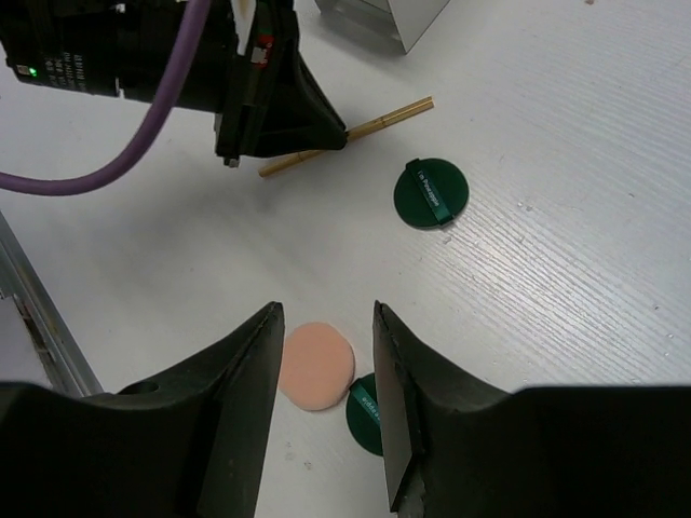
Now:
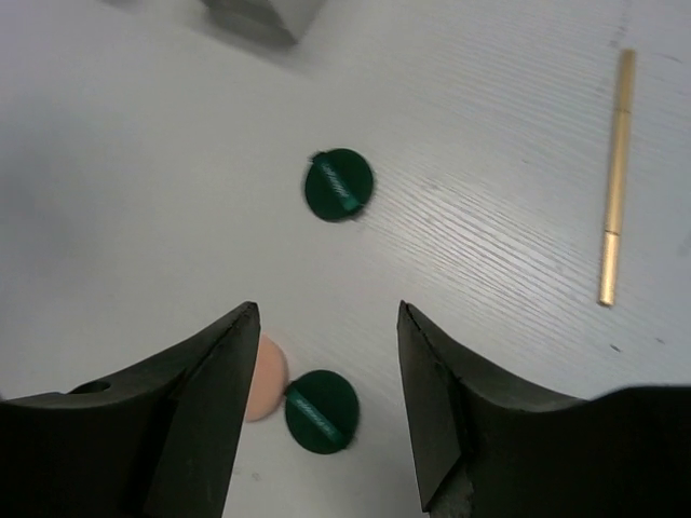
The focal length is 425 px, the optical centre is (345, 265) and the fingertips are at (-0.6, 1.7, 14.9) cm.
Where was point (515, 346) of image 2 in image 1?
[597, 381]
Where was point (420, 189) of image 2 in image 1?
[514, 208]
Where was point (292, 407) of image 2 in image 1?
[354, 403]
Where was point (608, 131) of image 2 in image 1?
out of view
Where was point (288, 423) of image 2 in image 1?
[348, 417]
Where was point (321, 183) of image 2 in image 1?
[413, 191]
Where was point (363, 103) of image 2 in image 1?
[466, 117]
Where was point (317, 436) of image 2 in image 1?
[374, 433]
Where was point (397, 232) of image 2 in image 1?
[485, 247]
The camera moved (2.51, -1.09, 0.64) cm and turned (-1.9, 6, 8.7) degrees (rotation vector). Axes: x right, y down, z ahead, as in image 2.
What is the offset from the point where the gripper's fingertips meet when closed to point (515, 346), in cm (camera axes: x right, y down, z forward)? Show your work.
Match in image 1: (597, 381)
Lens distortion: small, but the parallax is too slight for a reliable depth
Depth by eye ≈ 24.6 cm
Right of the camera = (x - centre x) × depth / focal length = (515 - 345) × 24.6 / 425 = 9.8 cm
Down from the camera = (y - centre y) × depth / focal length = (346 - 265) × 24.6 / 425 = 4.7 cm
From the fingertips = (right, down, depth) - fingertips = (9.8, 4.7, 24.6) - (-0.6, 1.7, 14.9) = (10.4, 3.0, 9.7) cm
Between the fingers? no
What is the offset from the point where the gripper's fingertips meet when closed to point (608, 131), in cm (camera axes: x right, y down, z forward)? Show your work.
Match in image 1: out of view, so can't triangulate
Depth by eye ≈ 24.9 cm
Right of the camera ≈ 15.6 cm
Down from the camera ≈ -8.0 cm
From the fingertips = (right, down, depth) - fingertips = (15.6, -8.0, 24.9) - (-0.6, 1.7, 14.9) = (16.2, -9.7, 10.0) cm
Between the fingers? no
